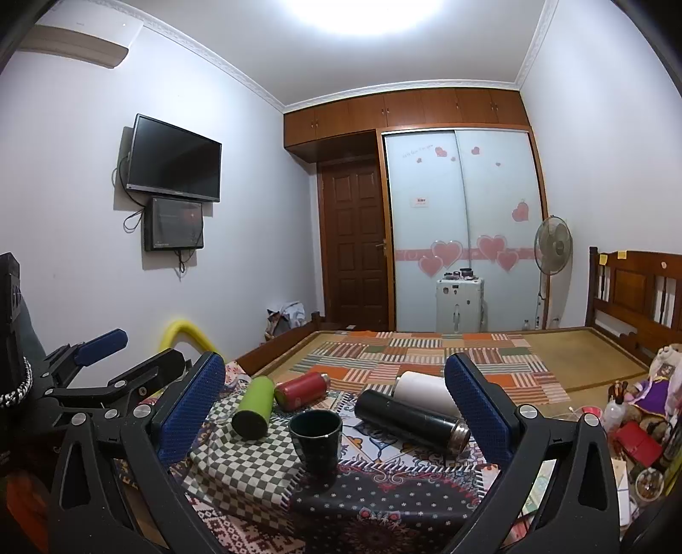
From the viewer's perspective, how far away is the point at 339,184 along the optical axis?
308.3cm

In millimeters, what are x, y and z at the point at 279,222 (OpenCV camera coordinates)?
(-527, -597, 2519)

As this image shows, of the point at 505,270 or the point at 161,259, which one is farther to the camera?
the point at 505,270

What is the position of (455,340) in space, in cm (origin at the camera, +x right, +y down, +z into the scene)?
(68.4, 32.2, 134.3)

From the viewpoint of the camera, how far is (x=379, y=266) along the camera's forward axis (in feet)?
9.917

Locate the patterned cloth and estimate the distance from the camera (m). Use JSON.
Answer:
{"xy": [384, 503], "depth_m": 0.244}

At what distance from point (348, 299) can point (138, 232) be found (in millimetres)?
2481

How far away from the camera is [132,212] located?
3.464 ft

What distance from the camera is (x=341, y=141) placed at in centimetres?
250.4

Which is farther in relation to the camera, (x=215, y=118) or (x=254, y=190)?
(x=254, y=190)

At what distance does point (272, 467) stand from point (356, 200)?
3.012 meters

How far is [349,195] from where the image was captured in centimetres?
306.1

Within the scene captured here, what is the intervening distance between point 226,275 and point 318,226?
167.7 centimetres

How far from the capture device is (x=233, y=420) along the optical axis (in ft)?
1.297

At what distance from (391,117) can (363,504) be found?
2.716 m

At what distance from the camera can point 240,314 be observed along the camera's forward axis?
76.42 inches

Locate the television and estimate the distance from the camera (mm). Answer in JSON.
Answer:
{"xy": [175, 163], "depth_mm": 1215}

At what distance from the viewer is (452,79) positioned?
1.804 metres

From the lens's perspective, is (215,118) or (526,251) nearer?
(215,118)
